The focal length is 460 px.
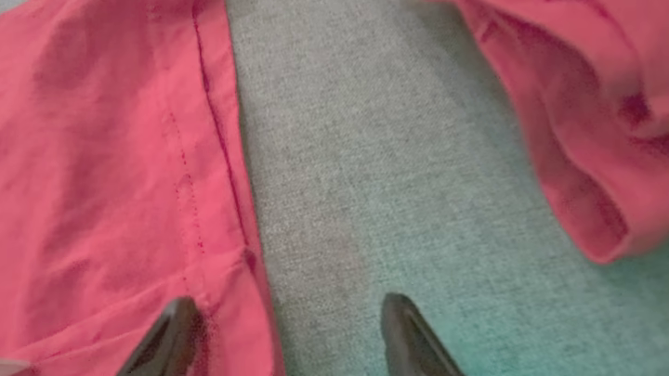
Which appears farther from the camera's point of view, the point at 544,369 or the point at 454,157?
the point at 454,157

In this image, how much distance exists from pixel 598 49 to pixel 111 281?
0.118 metres

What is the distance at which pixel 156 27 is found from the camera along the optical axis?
16.9 cm

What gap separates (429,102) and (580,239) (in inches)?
2.26

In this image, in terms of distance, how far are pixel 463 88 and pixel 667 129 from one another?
0.064 m

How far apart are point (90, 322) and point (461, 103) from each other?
0.394 feet

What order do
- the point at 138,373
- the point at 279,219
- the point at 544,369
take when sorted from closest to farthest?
the point at 138,373, the point at 544,369, the point at 279,219

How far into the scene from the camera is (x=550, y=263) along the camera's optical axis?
4.49 inches

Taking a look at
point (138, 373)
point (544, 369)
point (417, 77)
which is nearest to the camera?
point (138, 373)

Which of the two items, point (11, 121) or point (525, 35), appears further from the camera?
point (11, 121)

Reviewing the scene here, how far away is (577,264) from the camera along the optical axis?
11.3cm

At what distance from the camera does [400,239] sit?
0.395ft

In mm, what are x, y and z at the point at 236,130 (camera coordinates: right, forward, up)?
(-30, 140, 17)

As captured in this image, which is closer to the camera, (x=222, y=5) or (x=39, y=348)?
(x=39, y=348)

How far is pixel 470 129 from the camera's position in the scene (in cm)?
13.9

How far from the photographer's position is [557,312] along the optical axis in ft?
0.352

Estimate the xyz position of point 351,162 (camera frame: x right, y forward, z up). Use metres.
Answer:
(0.005, 0.136, 0.007)

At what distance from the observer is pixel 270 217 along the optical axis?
12.9 centimetres

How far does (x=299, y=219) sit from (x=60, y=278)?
0.219 feet

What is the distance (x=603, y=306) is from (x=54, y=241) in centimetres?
14.0

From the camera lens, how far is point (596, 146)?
0.352 feet

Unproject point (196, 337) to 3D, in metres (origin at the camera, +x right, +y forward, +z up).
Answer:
(-0.031, 0.095, -0.033)

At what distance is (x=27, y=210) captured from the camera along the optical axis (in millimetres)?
128
